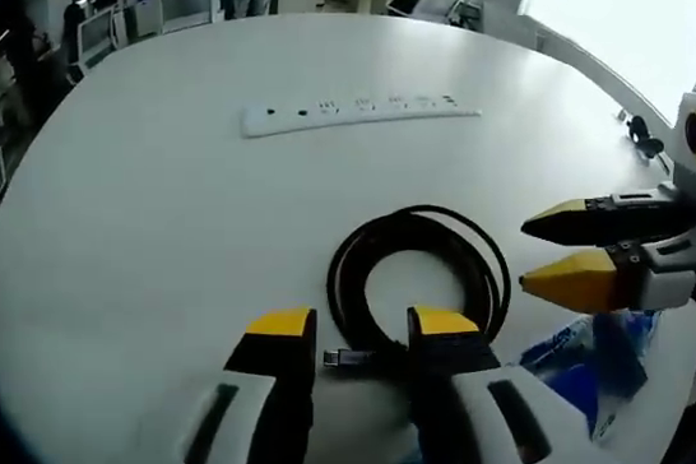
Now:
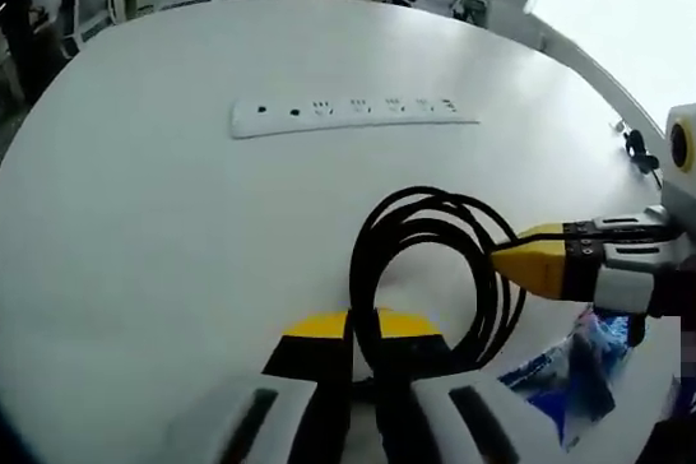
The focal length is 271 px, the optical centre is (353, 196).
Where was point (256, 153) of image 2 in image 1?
[266, 150]
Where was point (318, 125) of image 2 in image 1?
[324, 123]
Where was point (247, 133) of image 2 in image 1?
[256, 132]
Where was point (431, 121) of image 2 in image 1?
[433, 115]
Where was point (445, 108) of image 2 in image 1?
[446, 104]
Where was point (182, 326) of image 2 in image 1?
[192, 313]
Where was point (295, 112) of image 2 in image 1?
[302, 113]
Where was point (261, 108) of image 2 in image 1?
[270, 111]
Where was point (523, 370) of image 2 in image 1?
[548, 343]
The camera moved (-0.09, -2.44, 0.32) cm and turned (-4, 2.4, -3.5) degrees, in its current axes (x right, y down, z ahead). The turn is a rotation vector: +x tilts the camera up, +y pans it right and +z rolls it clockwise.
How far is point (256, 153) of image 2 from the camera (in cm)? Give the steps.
In image 1: (266, 150)
Lens distortion: small
With the camera's turn undone = (266, 150) rotated by (4, -2.4, 3.5) degrees = (256, 124)
Disparity in y = 124 - 153 = -29 px
Pixels from centre = 124 - 196 = -72 px
Depth = (focal length * move down - pixels from centre * move ahead) / disparity = (271 * (-2.44) - (-72) * 0.32) / (-29) = (-661.24 - (-23.04)) / (-29) = -638.2 / (-29) = 22.0 cm
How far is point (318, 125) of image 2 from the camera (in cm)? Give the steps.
In image 1: (324, 123)
Lens distortion: small
With the camera's turn undone = (324, 123) rotated by (4, -2.4, 3.5) degrees = (317, 100)
Disparity in y = 100 - 125 = -25 px
Pixels from centre = 100 - 196 = -96 px
Depth = (focal length * move down - pixels from centre * move ahead) / disparity = (271 * (-2.44) - (-96) * 0.32) / (-25) = (-661.24 - (-30.72)) / (-25) = -630.52 / (-25) = 25.2 cm
